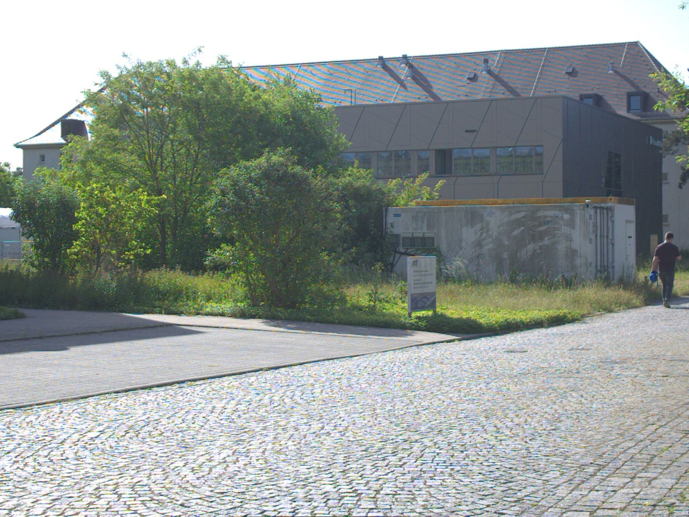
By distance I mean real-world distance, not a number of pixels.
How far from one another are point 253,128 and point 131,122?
3.61m

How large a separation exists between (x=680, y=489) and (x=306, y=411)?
4.68 metres

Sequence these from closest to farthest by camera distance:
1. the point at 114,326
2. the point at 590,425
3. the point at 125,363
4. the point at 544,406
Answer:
the point at 590,425 → the point at 544,406 → the point at 125,363 → the point at 114,326

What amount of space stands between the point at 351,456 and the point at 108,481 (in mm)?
1852

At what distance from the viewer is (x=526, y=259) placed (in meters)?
40.4

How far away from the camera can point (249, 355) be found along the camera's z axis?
19.7 metres

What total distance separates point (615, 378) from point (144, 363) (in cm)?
567

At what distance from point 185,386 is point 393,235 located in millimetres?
28806

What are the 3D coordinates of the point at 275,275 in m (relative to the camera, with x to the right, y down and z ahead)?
(-1.34, 0.32, 28.88)

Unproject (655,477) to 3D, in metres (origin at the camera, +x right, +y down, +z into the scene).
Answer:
(2.00, 1.40, 9.52)

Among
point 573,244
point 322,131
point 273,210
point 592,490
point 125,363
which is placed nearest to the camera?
point 592,490

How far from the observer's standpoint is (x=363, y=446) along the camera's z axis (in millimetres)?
10768

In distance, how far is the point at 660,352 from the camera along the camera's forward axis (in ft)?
68.3

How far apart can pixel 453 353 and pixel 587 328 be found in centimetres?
749

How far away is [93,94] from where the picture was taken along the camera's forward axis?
44861 millimetres

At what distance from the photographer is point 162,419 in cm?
1237

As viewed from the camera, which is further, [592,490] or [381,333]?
[381,333]

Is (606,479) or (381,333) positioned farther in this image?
(381,333)

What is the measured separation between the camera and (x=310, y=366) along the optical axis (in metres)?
18.4

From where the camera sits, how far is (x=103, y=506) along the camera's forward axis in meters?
8.31

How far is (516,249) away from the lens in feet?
133

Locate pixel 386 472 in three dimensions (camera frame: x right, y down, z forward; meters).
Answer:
(0.27, 1.37, 9.53)

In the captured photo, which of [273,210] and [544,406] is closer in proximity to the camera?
[544,406]
